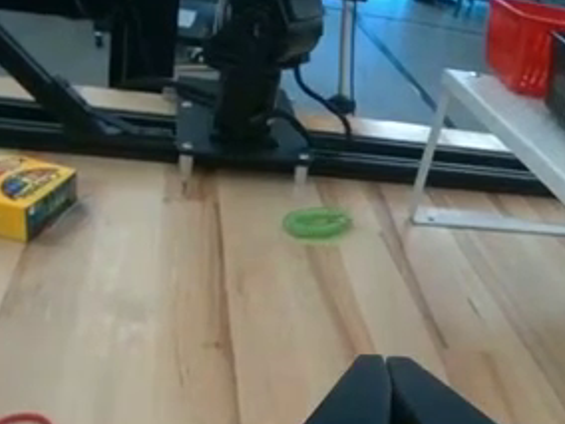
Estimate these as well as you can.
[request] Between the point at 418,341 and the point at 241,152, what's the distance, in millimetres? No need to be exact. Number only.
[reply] 265
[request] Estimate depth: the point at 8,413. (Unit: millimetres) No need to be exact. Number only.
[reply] 327
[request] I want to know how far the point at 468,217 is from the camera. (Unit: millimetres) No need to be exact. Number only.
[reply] 610
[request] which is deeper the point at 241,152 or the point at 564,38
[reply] point at 241,152
